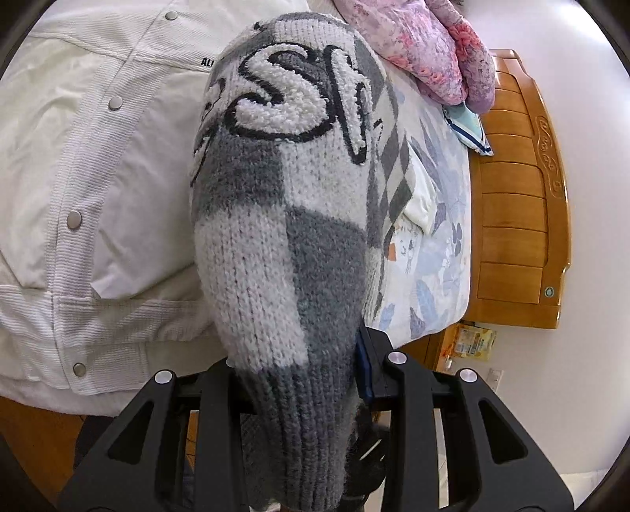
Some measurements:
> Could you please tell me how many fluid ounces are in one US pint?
One US pint is equal to 16 US fluid ounces.
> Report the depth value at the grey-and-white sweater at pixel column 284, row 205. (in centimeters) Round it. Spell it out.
Six centimetres.
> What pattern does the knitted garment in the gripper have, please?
Grey and white checks
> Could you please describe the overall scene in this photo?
A gripper is holding a knitted garment up close to the camera in what looks like a bedroom. A pale jacket with metal buttons is on the left, and behind the knitwear there is a bed with leaf-patterned bedding and a wooden headboard. Some pink floral fabric is bunched up on the bed near the top.
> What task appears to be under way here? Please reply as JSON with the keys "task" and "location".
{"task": "handling clothes", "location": "bedroom"}
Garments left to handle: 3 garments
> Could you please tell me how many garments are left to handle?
3 garments
